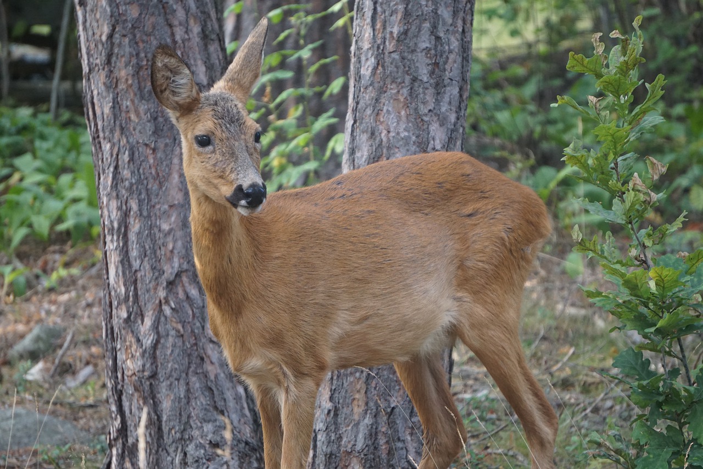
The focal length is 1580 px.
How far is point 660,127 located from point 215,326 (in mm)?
14023

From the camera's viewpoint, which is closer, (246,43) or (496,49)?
(246,43)

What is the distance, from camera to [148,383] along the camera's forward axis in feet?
30.3

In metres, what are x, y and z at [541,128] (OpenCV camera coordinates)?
(2.53, -1.41, 20.97)

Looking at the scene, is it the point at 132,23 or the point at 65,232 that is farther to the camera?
the point at 65,232

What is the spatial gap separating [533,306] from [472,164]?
637 cm

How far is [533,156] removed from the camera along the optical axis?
19953 mm

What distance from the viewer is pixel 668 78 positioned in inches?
882

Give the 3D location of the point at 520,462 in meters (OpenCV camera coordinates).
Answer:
(1.10, 1.47, 10.24)

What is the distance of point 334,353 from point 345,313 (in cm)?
21

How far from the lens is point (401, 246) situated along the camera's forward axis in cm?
852

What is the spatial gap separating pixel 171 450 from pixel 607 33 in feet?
49.7

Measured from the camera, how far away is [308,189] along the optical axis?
29.2 feet

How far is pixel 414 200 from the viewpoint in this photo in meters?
8.72

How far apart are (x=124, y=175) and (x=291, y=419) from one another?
7.21 feet

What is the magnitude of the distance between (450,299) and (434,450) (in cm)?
127

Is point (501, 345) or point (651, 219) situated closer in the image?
point (501, 345)

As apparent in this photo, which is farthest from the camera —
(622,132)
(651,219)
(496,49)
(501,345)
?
(496,49)

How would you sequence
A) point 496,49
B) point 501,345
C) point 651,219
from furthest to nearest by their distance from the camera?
1. point 496,49
2. point 651,219
3. point 501,345

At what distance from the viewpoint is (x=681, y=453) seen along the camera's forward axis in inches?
292

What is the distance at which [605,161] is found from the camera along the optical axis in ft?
24.3

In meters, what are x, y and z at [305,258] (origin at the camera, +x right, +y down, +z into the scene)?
(-0.24, 0.12, 8.15)

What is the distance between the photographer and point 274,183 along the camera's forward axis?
42.3 ft
